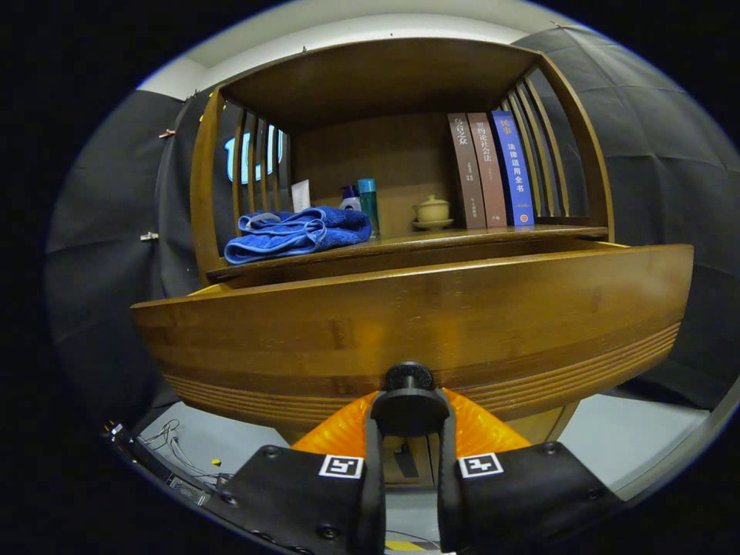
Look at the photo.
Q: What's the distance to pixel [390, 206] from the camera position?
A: Estimated at 58.1 cm.
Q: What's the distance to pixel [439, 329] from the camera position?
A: Estimated at 13.2 cm.
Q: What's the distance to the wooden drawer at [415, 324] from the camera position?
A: Estimated at 13.4 cm.
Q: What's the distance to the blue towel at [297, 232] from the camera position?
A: Estimated at 30.9 cm.
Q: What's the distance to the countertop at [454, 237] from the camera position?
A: Estimated at 24.7 cm.
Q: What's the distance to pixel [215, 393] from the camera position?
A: Estimated at 17.0 cm.
